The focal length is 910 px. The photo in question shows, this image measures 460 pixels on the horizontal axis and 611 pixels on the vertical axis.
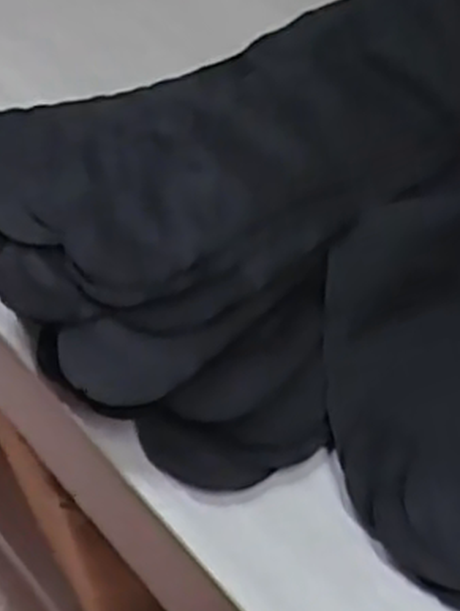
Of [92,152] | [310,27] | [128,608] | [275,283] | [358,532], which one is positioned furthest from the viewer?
[128,608]

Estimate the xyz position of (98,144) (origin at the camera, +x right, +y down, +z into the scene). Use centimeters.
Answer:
(-6.7, -8.3, 46.8)

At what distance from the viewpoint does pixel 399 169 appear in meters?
0.45

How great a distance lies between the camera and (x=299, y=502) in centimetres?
38.0

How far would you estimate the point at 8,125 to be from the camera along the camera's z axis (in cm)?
50.2

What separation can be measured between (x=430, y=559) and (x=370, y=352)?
0.09 meters

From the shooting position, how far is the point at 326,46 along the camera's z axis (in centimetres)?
49.2

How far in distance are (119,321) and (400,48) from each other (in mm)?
228

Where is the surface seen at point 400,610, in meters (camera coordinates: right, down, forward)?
(0.066, 0.117, 0.352)

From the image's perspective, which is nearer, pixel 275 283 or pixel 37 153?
pixel 275 283

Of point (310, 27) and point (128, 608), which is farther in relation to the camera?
point (128, 608)

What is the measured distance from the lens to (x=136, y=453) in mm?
398

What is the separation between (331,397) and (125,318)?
9.6 cm

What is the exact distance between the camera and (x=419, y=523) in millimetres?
366

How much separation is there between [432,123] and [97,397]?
22.8 cm

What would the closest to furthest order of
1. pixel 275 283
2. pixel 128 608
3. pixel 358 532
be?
1. pixel 358 532
2. pixel 275 283
3. pixel 128 608

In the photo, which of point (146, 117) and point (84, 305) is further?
point (146, 117)

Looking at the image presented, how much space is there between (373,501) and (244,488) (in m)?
0.05

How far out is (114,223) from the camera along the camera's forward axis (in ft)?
1.40

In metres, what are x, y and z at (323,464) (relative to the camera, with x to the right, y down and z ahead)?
(0.040, 0.068, 0.391)

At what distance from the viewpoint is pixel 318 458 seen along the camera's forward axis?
0.39 metres

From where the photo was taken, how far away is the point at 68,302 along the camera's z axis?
1.318ft

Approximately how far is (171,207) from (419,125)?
0.14 metres
